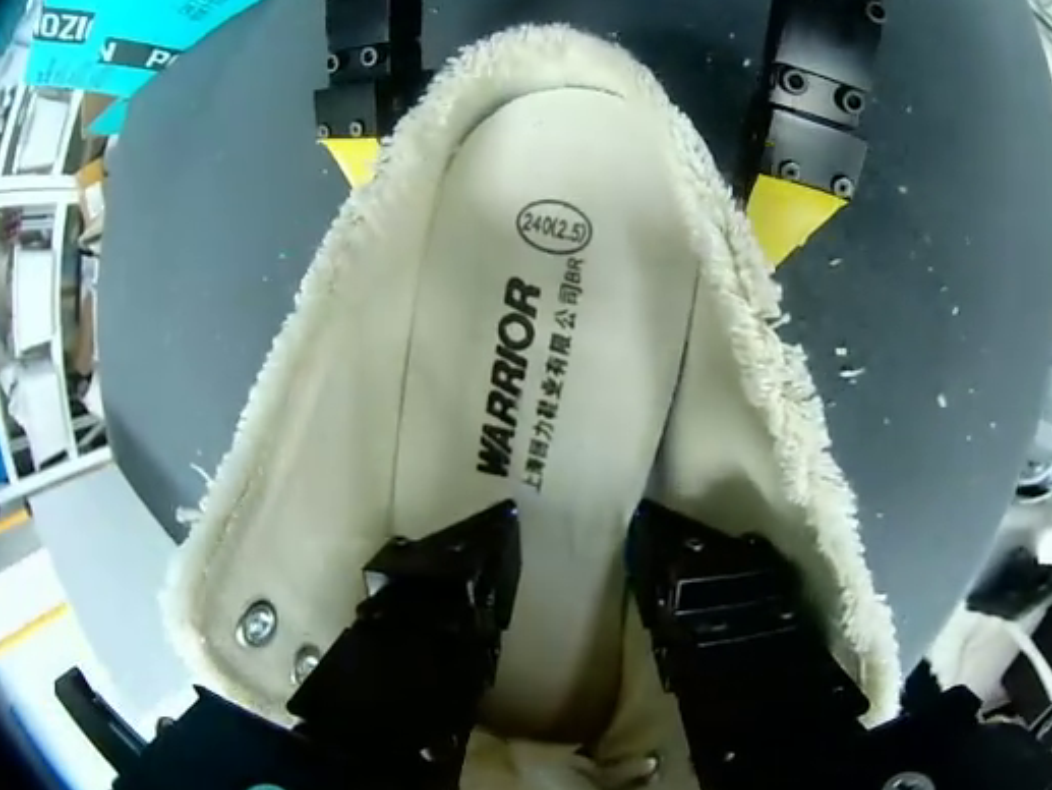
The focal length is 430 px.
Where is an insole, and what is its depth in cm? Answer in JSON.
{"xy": [556, 275], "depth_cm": 9.6}
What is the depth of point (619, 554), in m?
0.102
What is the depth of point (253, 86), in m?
0.131
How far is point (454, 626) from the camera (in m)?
0.061
